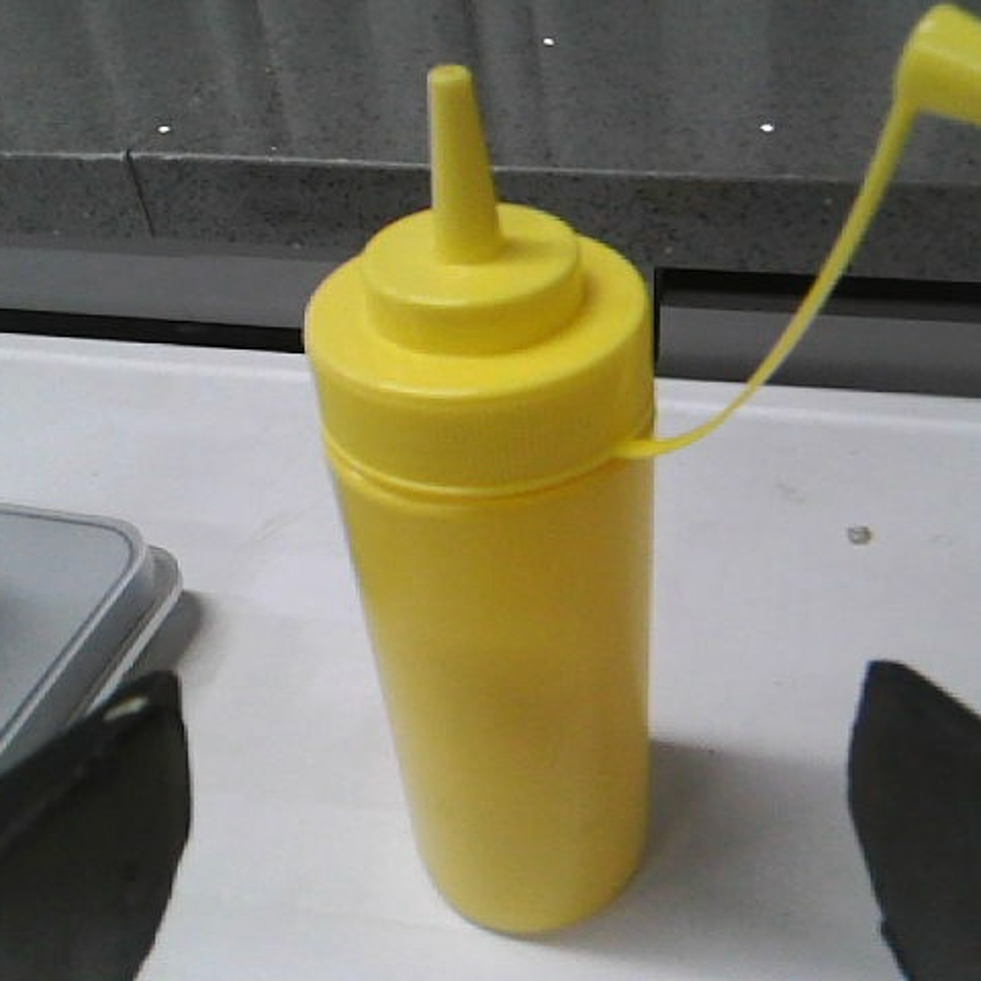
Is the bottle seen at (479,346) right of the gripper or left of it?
left
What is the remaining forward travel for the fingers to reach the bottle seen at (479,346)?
0.059 m
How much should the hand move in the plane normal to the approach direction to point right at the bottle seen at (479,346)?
left by 0.010 m, then up by 0.033 m
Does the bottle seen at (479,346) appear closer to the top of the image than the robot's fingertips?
yes
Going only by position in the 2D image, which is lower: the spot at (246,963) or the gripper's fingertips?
the spot at (246,963)
